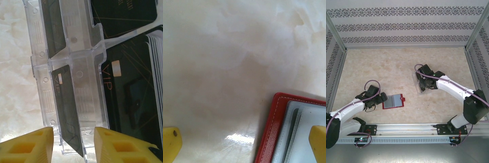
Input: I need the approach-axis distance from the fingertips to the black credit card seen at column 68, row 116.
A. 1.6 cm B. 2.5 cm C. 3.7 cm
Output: C
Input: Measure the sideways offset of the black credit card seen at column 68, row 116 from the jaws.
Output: left: 0.5 cm
